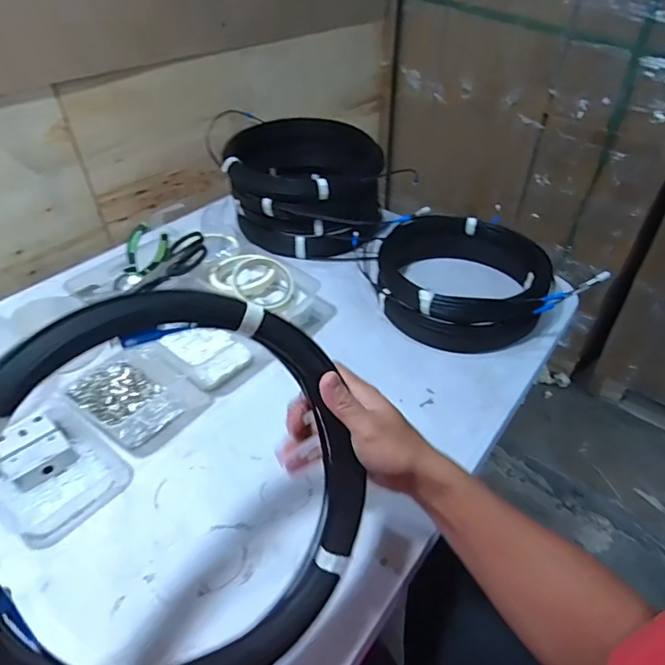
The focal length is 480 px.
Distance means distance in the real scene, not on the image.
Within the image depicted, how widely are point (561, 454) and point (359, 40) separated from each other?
138.3 centimetres

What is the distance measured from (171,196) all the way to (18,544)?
2.608 feet

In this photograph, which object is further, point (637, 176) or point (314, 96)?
point (314, 96)

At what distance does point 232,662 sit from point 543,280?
2.209 ft

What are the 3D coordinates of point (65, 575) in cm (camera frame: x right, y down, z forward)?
(-26.4, 24.3, 50.0)

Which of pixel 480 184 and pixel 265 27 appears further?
pixel 480 184

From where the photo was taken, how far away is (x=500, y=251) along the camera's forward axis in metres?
0.82

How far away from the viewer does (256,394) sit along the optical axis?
660 millimetres

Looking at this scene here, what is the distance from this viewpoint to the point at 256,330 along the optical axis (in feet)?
1.23

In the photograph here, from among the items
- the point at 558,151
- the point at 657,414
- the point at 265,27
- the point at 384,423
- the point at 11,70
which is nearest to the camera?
the point at 384,423

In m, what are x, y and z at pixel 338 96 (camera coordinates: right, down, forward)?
(0.025, -0.751, 1.536)

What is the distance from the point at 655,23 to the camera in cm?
99.1

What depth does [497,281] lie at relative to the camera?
0.84 m

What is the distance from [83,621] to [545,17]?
1.43 m

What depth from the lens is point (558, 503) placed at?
1258mm

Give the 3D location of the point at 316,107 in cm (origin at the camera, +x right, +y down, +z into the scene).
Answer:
(-4.4, -72.1, 155.7)

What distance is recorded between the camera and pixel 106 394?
0.66 m

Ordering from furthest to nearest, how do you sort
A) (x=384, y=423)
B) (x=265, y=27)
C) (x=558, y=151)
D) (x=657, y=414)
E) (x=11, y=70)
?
(x=657, y=414), (x=558, y=151), (x=265, y=27), (x=11, y=70), (x=384, y=423)

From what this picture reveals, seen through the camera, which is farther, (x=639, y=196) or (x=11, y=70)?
(x=639, y=196)

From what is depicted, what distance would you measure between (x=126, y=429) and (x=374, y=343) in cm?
36.1

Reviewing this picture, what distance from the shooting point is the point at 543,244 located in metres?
1.38

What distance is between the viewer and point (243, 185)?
2.813 ft

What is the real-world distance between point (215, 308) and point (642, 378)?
4.898 feet
